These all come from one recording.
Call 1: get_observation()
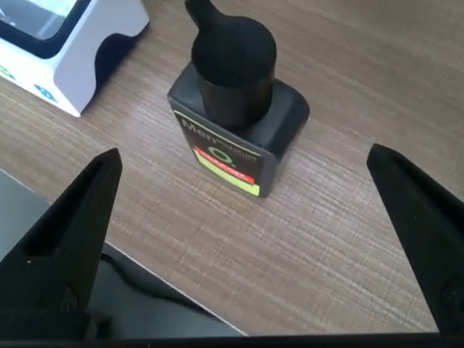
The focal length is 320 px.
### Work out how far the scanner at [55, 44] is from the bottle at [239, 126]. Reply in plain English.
Straight-line distance, the scanner at [55, 44] to the bottle at [239, 126]: 15.6 centimetres.

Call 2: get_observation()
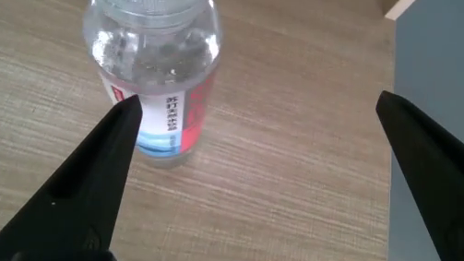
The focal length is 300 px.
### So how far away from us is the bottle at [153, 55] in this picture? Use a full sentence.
Measured from the camera, the bottle at [153, 55] is 10.7 centimetres away.

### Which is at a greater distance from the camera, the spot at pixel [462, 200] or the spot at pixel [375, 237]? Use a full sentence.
Between the spot at pixel [375, 237] and the spot at pixel [462, 200], the one that lies farther from the camera is the spot at pixel [375, 237].

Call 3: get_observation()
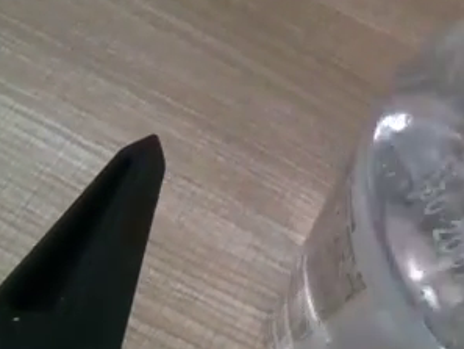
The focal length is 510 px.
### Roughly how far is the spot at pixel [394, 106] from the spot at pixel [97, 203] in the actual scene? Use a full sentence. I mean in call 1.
distance from the spot at pixel [394, 106] to the spot at pixel [97, 203] is roughly 23.3 centimetres

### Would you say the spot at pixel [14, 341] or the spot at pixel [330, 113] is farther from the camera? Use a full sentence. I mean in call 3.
Between the spot at pixel [14, 341] and the spot at pixel [330, 113], the object deeper in the scene is the spot at pixel [330, 113].

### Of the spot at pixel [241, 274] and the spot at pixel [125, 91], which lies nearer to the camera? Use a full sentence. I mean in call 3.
Of the spot at pixel [241, 274] and the spot at pixel [125, 91], the camera is closer to the spot at pixel [241, 274].

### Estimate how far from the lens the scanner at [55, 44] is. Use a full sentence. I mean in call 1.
The estimated depth of the scanner at [55, 44] from the camera is 20.2 centimetres.

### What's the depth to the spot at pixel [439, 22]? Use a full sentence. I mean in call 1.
The spot at pixel [439, 22] is at a depth of 26.2 centimetres.

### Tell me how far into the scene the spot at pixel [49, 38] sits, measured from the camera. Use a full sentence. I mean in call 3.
Looking through the camera, the spot at pixel [49, 38] is about 24.3 centimetres away.

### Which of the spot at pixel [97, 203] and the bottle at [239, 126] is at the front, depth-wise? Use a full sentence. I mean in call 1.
Comparing how far the spot at pixel [97, 203] and the bottle at [239, 126] are from the camera, the nearer is the spot at pixel [97, 203].

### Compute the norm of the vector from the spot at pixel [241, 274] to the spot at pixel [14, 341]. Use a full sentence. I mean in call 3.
Going straight from the spot at pixel [241, 274] to the spot at pixel [14, 341] covers 13.3 centimetres.

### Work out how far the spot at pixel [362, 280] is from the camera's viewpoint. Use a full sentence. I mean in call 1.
From the look of it, the spot at pixel [362, 280] is 21.3 centimetres from the camera.

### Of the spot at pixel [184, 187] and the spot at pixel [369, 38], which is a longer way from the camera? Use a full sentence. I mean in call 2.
Checking the spot at pixel [184, 187] against the spot at pixel [369, 38], the farther from the camera turns out to be the spot at pixel [369, 38].

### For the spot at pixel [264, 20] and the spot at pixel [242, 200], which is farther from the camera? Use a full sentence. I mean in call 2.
Between the spot at pixel [242, 200] and the spot at pixel [264, 20], the one that lies farther from the camera is the spot at pixel [264, 20].

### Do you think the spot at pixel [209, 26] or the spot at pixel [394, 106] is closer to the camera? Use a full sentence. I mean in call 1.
Comparing how far the spot at pixel [209, 26] and the spot at pixel [394, 106] are from the camera, the nearer is the spot at pixel [209, 26].

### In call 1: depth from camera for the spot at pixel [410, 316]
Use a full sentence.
The spot at pixel [410, 316] has a depth from the camera of 20.6 centimetres.

